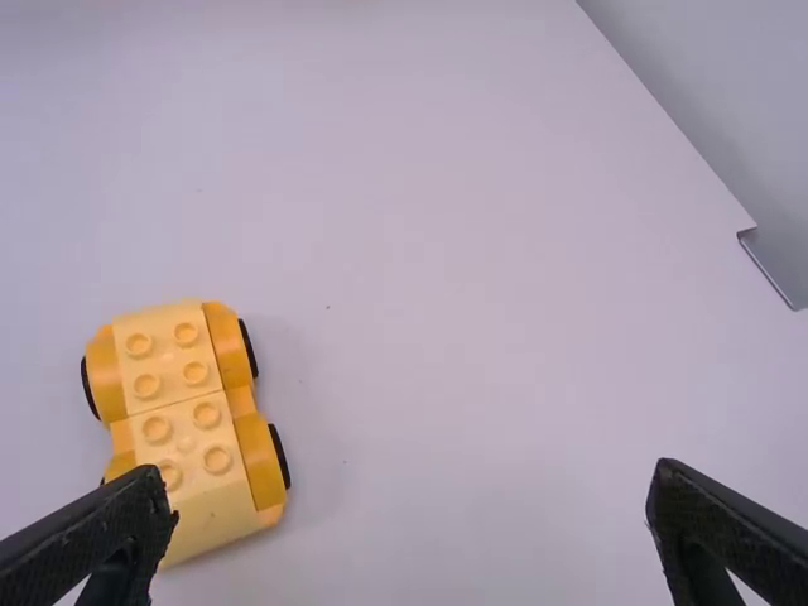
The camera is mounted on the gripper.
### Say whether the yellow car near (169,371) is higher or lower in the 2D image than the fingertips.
higher

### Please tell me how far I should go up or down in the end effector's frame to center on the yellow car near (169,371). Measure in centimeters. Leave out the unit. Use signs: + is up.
-2.3

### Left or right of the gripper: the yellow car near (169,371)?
left

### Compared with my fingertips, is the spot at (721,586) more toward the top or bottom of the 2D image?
bottom

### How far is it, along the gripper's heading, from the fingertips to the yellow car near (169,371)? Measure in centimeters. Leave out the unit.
7.7

